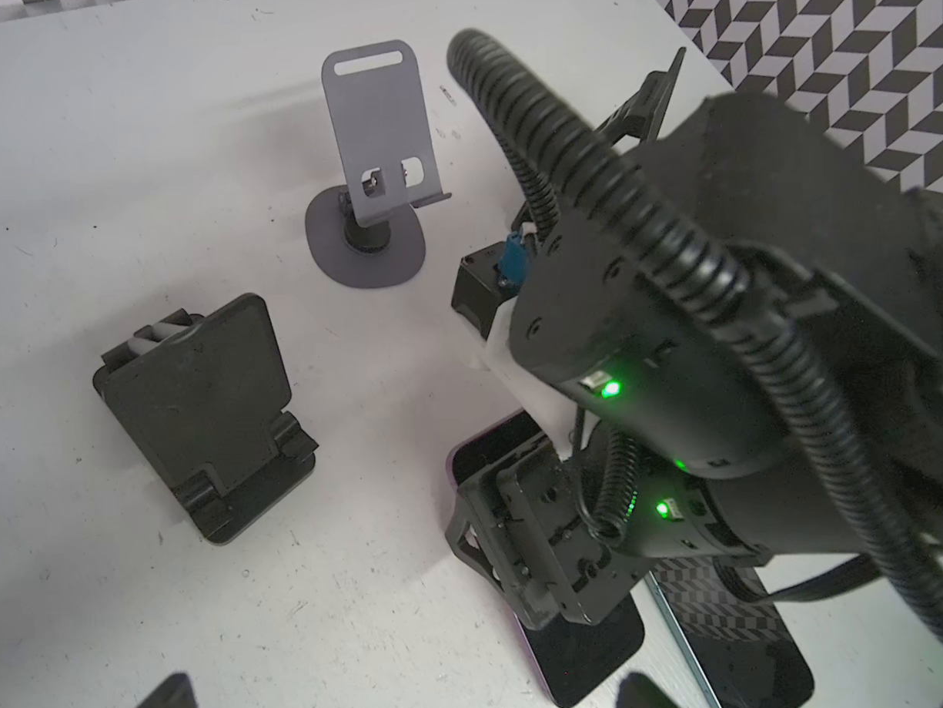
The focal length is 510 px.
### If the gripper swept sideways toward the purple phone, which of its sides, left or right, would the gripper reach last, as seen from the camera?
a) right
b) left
a)

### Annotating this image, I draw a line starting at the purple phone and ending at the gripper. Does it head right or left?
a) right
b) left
b)

